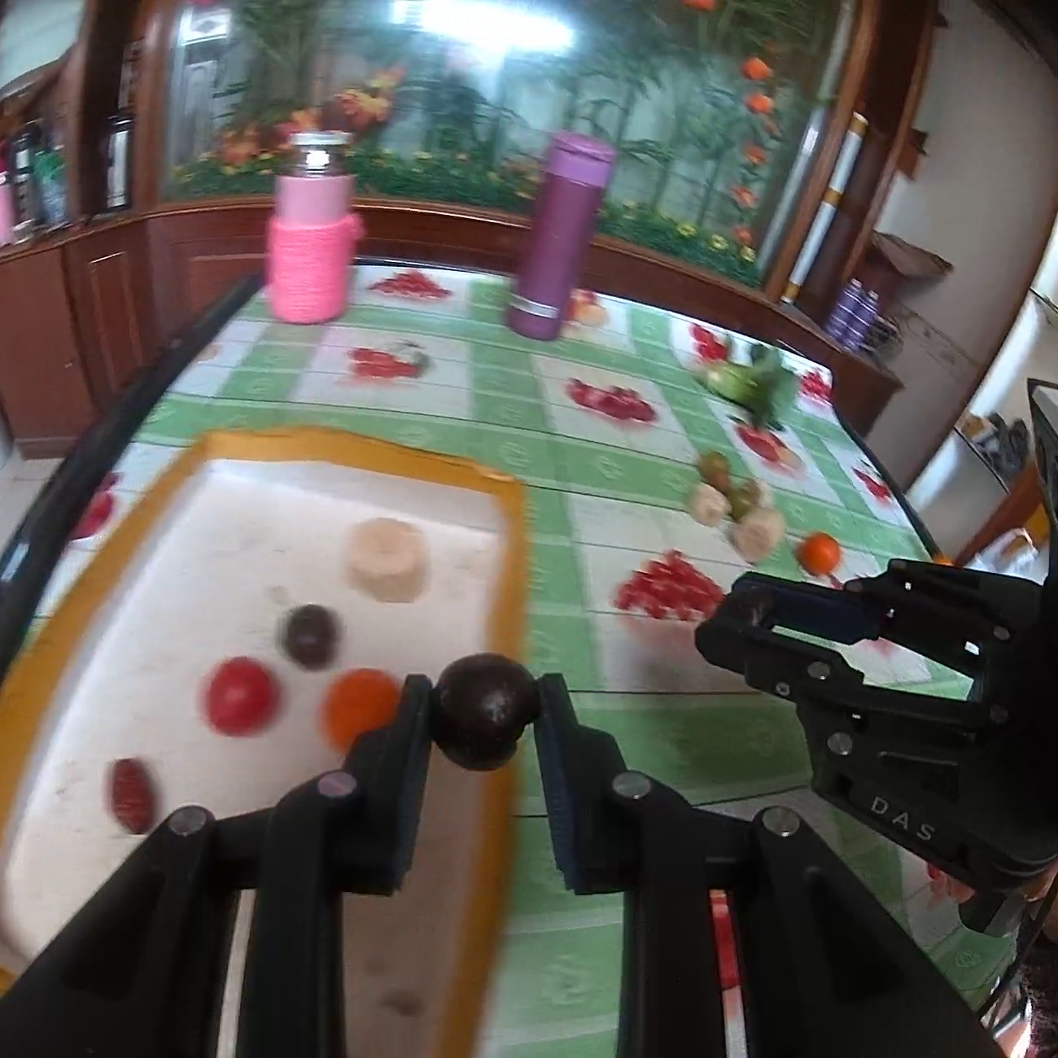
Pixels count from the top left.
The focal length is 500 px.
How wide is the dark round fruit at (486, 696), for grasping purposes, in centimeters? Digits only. 2.3
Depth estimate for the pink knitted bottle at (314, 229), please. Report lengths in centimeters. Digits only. 34.0
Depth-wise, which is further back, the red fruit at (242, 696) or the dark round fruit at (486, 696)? red fruit
